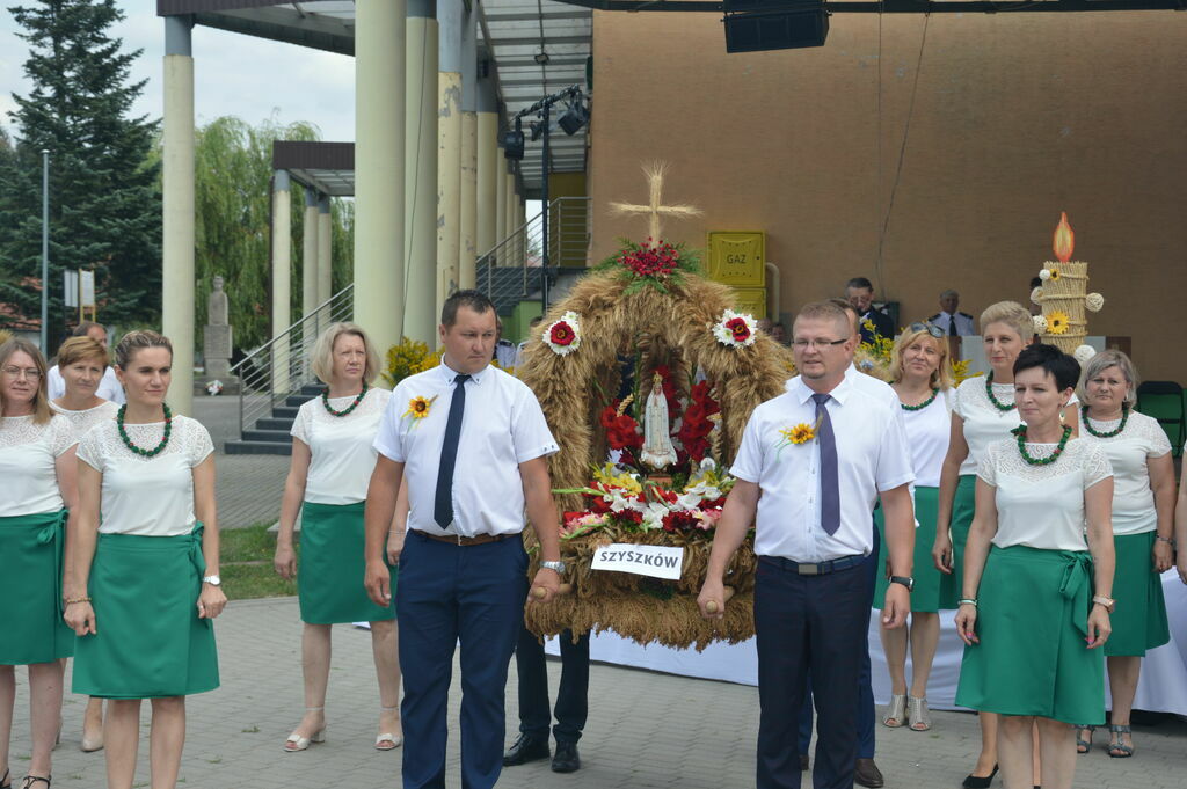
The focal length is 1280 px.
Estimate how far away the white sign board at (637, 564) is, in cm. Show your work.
Endpoints: (592, 557), (682, 564)
True size ≈ 37.9 cm
Size in the image = sqrt((682 - 592)^2 + (564 - 557)^2) = 90 px
Depth = focal length * true size / size in the image = 1280 * 37.9 / 90 = 539.0 cm
